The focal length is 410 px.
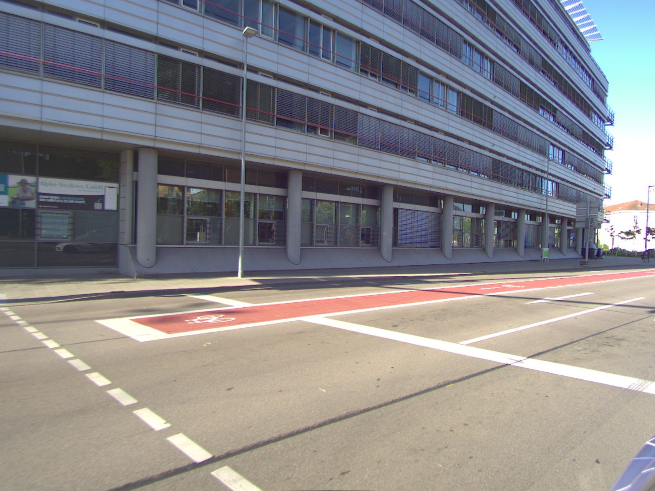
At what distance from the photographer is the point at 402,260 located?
72.2ft

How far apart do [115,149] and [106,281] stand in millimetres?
4933

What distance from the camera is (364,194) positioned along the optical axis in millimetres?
21185

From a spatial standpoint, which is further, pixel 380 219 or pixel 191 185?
pixel 380 219

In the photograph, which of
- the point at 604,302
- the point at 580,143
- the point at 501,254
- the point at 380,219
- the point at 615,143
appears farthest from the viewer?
the point at 615,143

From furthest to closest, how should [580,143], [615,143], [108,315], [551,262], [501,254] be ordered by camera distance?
[615,143] → [580,143] → [551,262] → [501,254] → [108,315]

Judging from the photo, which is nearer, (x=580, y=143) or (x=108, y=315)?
(x=108, y=315)

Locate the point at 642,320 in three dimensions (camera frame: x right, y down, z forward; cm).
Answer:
(654, 149, 835)

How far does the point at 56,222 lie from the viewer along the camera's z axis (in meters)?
13.9

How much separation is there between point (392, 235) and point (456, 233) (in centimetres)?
701

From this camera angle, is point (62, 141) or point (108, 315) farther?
point (62, 141)

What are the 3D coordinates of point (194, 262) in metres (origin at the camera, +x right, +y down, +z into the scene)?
(-4.86, 0.59, 14.98)

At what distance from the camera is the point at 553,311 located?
923 cm

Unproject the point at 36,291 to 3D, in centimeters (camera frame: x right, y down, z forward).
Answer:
(-748, 114, 1058)

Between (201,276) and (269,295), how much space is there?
4.40m

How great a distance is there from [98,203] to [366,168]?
11291 mm

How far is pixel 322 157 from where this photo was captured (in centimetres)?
1762

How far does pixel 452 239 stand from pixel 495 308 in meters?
16.2

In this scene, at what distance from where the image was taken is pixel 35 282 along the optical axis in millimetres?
11648

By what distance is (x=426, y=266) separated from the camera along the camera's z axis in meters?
23.0

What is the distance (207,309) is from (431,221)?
61.5ft

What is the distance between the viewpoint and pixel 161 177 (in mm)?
14676

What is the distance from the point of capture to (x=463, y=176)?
25.1m
